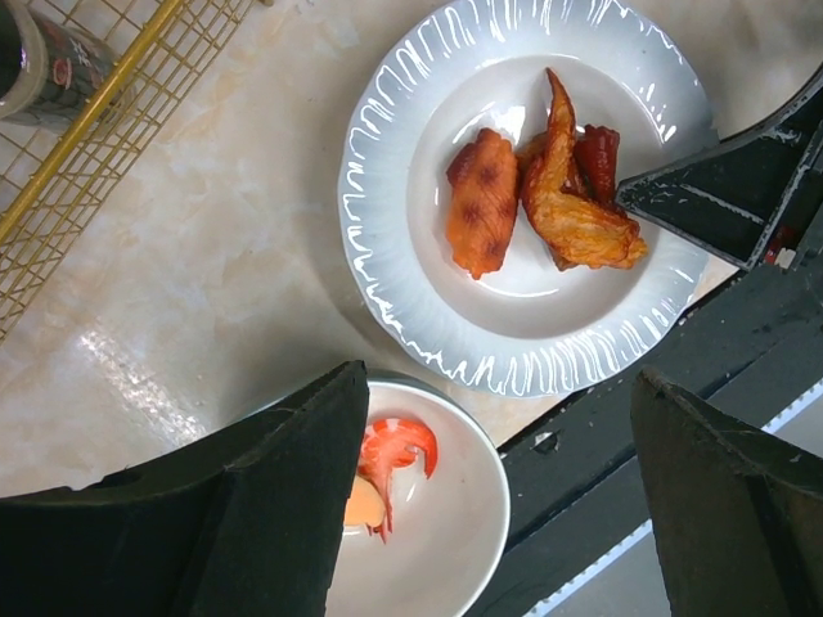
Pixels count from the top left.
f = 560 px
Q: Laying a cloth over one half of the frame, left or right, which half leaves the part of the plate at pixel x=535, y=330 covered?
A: Right
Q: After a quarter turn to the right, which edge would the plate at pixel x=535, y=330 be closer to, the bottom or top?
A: Bottom
